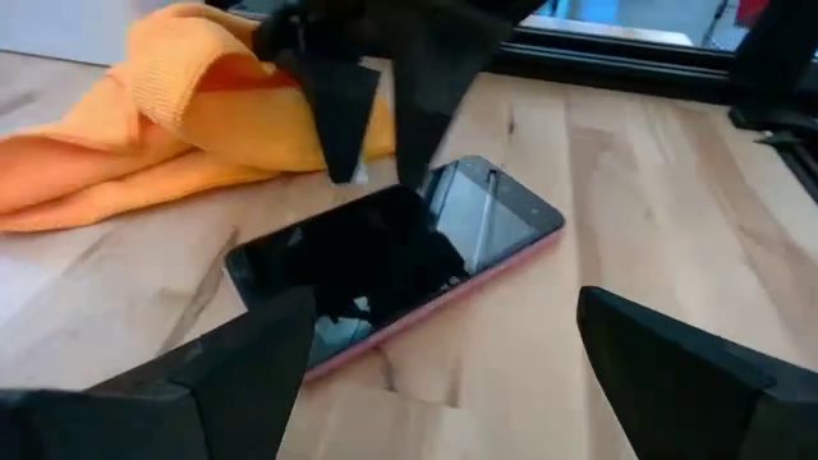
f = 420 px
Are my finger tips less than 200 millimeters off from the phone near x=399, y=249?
yes
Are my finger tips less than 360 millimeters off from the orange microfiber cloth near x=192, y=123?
yes
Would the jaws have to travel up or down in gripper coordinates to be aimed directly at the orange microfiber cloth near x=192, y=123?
up
